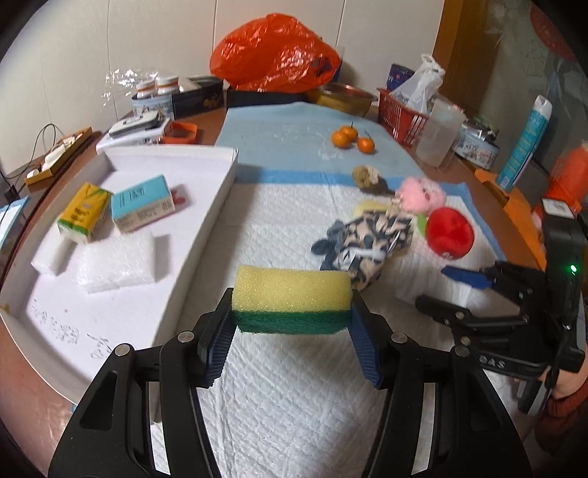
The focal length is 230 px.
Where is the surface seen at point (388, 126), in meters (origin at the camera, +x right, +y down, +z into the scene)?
(0.256, -0.300, 0.506)

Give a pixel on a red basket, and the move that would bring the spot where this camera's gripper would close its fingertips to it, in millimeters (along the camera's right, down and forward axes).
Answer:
(400,114), offset (249, -321, 285)

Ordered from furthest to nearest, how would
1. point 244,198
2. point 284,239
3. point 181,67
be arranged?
point 181,67
point 244,198
point 284,239

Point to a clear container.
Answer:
[438, 132]

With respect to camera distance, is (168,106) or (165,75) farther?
(165,75)

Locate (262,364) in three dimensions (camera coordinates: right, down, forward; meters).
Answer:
(-0.021, 0.093, 0.151)

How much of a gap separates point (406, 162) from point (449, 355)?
0.428 meters

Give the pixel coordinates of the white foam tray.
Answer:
[210, 221]

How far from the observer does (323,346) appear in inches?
6.51

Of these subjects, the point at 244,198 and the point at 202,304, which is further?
the point at 244,198

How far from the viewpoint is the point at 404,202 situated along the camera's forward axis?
0.928 ft

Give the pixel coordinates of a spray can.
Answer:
(525,143)

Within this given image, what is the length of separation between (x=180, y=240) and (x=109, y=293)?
9.5 centimetres

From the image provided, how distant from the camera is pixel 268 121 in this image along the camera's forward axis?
430 millimetres

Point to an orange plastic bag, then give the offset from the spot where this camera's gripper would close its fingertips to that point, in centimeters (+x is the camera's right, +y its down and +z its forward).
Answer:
[272, 55], offset (-4.2, -45.0, 25.3)

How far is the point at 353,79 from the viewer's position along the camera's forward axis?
0.625 m

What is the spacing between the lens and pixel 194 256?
178 millimetres

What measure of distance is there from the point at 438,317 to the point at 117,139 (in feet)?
1.665

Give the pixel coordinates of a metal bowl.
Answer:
(345,97)

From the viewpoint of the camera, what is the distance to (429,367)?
0.061m

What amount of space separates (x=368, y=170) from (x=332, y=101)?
25.7 centimetres

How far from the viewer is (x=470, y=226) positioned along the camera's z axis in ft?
0.724

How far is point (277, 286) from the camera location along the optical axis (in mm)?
103
